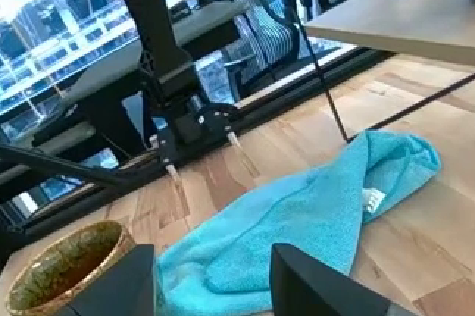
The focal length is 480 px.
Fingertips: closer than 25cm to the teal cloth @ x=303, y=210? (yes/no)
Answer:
No.
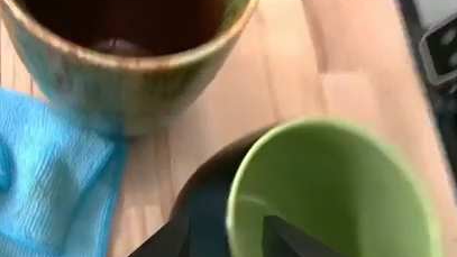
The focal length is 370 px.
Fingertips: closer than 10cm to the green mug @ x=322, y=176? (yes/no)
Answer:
Yes.
